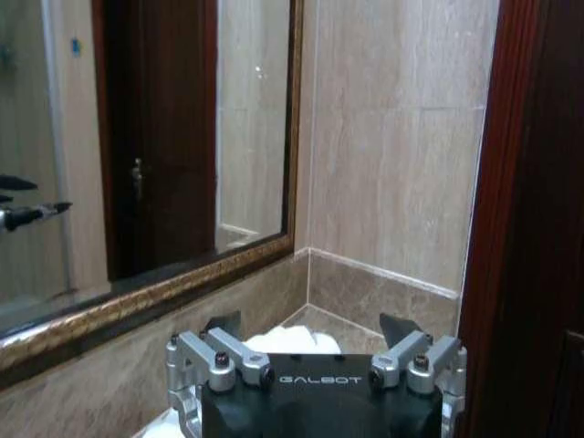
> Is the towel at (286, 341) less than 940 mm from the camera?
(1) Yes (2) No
1
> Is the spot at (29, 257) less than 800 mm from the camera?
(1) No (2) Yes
1
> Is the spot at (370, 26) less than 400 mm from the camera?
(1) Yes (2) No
2
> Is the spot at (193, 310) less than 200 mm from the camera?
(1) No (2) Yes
1
